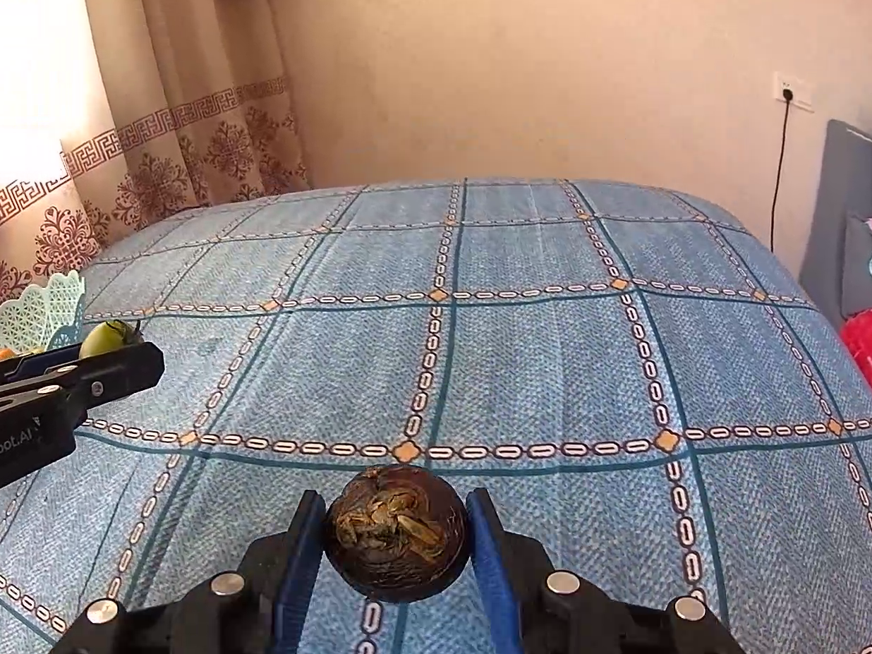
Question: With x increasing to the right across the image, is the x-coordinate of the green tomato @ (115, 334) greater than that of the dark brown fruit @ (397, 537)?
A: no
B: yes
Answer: A

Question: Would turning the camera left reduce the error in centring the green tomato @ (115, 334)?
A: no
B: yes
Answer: B

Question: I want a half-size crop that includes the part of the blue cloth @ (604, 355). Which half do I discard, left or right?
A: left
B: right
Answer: A

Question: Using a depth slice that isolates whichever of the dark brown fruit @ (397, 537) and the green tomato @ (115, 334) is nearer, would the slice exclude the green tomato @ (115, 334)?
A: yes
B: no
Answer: A

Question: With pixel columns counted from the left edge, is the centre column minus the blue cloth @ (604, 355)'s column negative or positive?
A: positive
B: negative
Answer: B

